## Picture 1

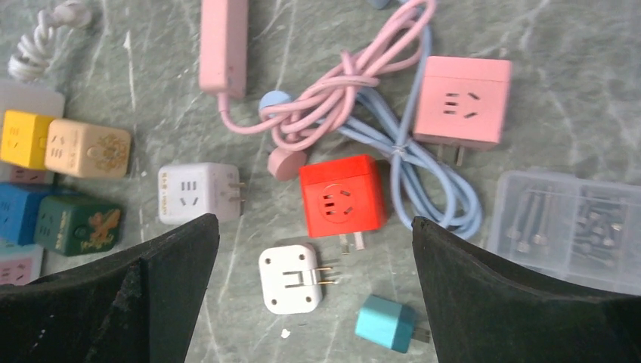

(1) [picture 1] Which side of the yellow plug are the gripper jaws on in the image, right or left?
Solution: right
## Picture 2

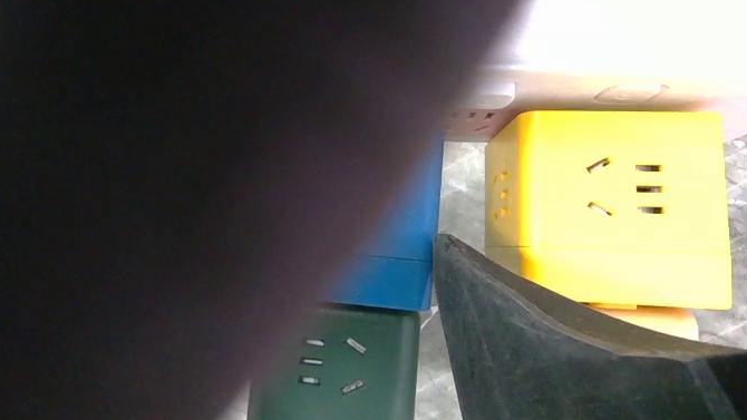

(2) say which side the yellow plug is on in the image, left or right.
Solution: right
